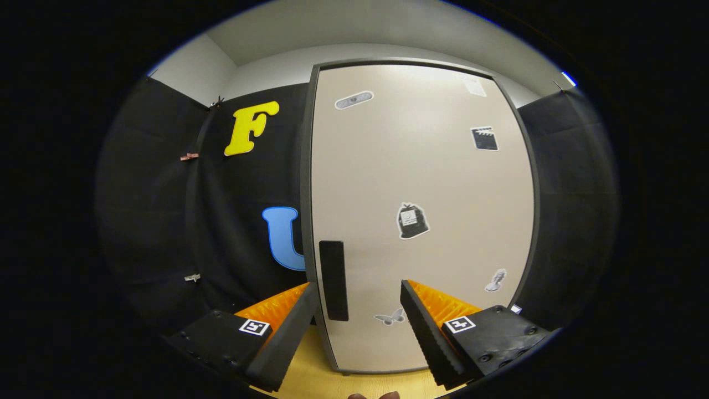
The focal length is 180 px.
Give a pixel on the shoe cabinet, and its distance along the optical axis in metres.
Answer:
(421,183), 0.214 metres

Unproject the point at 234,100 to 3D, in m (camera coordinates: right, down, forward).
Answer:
(-0.681, -0.664, 0.637)

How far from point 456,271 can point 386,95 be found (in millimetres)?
306

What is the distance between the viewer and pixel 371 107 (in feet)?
0.720

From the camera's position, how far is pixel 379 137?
8.65 inches

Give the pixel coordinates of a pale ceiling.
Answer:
[343, 27]

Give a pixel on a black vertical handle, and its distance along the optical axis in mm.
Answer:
[333,279], 226 mm

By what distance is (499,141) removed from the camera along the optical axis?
192 mm

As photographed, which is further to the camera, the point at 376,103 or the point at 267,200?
the point at 267,200

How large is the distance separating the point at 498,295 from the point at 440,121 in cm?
33.0

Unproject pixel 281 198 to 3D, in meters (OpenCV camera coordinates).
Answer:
(-0.302, -0.036, 0.659)

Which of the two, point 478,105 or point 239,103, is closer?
point 478,105

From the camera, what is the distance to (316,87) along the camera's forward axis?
23.2 cm

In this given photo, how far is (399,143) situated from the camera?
0.710 ft

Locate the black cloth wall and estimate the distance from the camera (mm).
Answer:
[221, 210], 640 mm

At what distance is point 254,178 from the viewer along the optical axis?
654 millimetres

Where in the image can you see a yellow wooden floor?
(310, 379)

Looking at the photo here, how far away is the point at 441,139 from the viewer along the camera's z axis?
8.16 inches

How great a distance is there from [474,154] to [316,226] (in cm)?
24.3

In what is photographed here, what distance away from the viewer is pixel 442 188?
0.210 meters

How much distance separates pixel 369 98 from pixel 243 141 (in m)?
0.697
